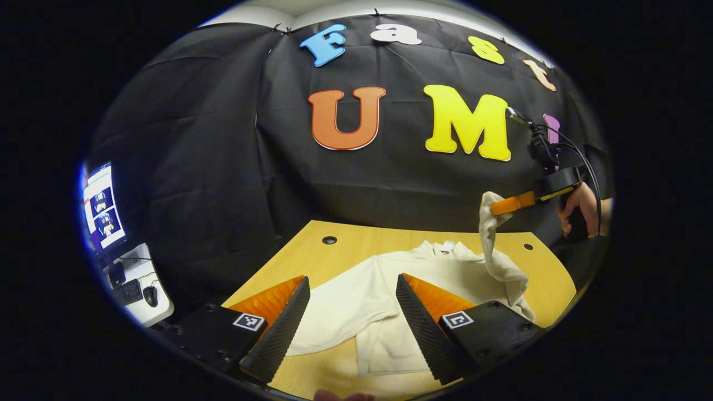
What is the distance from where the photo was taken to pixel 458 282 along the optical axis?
1.162ft

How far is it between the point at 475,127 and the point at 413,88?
0.886 feet

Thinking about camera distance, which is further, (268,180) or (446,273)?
(268,180)

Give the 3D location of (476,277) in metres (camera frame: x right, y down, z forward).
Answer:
(0.327, 0.224, 0.359)

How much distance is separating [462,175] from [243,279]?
1.113m

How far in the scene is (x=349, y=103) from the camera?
57.7 centimetres

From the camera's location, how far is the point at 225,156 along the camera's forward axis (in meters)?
0.586

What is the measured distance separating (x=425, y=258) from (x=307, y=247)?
36.9 centimetres

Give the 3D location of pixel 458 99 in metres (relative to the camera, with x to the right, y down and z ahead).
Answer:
(0.366, -0.415, 0.446)

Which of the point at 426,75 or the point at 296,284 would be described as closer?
the point at 296,284

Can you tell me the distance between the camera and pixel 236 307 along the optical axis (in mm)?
73

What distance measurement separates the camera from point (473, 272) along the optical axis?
1.243 ft

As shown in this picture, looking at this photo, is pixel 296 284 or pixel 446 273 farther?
pixel 446 273

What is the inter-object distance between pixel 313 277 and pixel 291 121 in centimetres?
66.0

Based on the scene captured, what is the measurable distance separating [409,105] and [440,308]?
2.131 ft

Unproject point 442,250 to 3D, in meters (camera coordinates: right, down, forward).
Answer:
(0.276, 0.168, 0.501)

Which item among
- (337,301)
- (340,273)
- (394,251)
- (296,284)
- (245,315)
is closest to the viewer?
(245,315)

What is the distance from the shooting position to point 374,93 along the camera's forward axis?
0.538 m

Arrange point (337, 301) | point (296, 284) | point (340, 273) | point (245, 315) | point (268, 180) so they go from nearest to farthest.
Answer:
point (245, 315), point (296, 284), point (337, 301), point (340, 273), point (268, 180)

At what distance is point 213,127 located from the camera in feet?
1.667

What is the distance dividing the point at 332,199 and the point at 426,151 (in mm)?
420

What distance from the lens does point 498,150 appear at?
45.3cm

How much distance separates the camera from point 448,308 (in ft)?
0.260
